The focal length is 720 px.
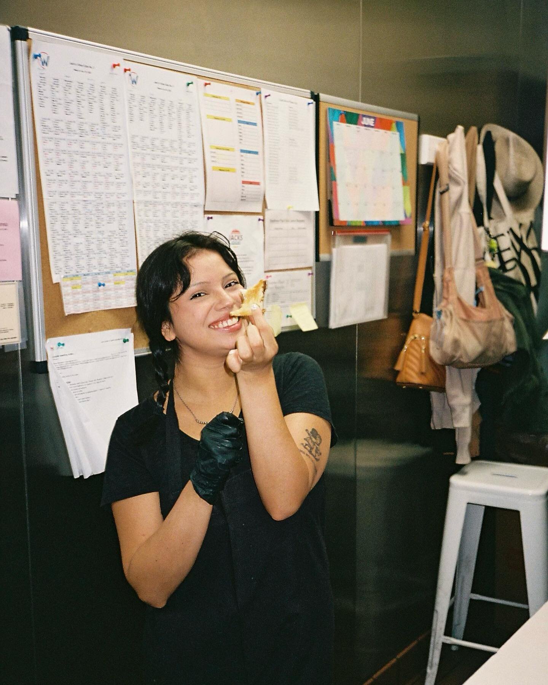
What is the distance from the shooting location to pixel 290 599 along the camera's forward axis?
152cm

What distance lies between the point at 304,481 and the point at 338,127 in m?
1.33

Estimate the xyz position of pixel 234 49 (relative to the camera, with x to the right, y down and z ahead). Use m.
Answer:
(-0.11, -0.81, 1.99)

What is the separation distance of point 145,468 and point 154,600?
265 mm

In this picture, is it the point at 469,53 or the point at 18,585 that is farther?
the point at 469,53

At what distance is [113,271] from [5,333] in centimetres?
31

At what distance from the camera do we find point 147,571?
1.42m

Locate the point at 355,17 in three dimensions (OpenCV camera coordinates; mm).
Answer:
(273, -1085, 2412)

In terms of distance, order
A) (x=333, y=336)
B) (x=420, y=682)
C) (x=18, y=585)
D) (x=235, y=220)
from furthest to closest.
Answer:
1. (x=420, y=682)
2. (x=333, y=336)
3. (x=235, y=220)
4. (x=18, y=585)

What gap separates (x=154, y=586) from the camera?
1432 millimetres

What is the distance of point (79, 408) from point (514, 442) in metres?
2.11

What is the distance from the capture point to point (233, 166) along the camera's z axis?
197cm

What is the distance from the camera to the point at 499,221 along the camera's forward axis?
2.96 m

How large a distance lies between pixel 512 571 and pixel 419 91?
2170 millimetres

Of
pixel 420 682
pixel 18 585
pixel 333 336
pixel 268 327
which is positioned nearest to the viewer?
pixel 268 327

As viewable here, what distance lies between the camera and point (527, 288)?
308cm

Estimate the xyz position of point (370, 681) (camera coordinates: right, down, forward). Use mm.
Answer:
(364, 1275, 2713)

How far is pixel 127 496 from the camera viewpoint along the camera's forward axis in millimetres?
1476

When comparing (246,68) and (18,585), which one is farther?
(246,68)

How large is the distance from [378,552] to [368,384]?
66 cm

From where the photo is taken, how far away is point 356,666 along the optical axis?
2643 mm

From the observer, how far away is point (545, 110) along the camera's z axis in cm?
336

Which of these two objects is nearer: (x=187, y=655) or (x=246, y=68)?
(x=187, y=655)
